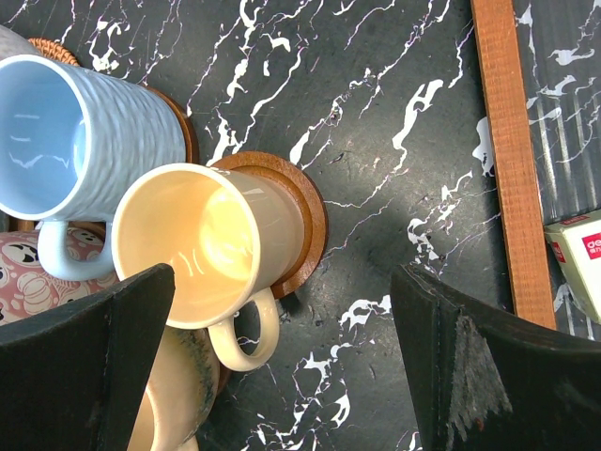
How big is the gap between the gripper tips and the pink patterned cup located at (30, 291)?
6.6 inches
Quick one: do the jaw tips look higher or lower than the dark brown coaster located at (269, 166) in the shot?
lower
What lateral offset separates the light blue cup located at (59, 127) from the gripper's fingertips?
6.2 inches left
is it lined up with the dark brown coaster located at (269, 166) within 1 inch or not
no
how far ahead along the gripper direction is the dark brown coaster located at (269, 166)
4.6 inches
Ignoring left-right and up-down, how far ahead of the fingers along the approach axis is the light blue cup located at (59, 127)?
5.3 inches
